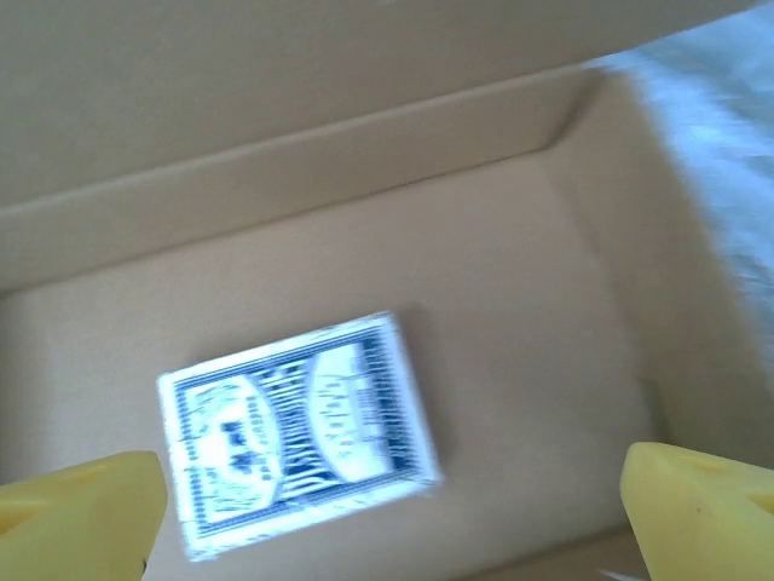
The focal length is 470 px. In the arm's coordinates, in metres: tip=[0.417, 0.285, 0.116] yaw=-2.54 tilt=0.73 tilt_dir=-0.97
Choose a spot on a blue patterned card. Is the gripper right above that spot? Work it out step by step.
Blue patterned card: at (304, 429)
Spot straight below the gripper: (393, 452)
Gap right in the image ≈ -0.032 m
Gap up in the image ≈ 0.008 m
Image right, in the arm's axes = (cos(yaw), sin(yaw)) = (cos(-2.54), sin(-2.54)) = (-0.824, -0.566)
Image up, in the arm's axes = (-sin(yaw), cos(yaw)) = (0.566, -0.824)
Move = gap right × image right + gap up × image up = -0.032 × (-0.824, -0.566) + 0.008 × (0.566, -0.824) = (0.031, 0.012) m
Target = tip + move = (0.417, 0.285) + (0.031, 0.012) = (0.448, 0.297) m
Distance to move = √(0.031² + 0.012²) = 0.033 m
Lined up (within 0.02 m)? 0.033 ≥ 0.02, so no
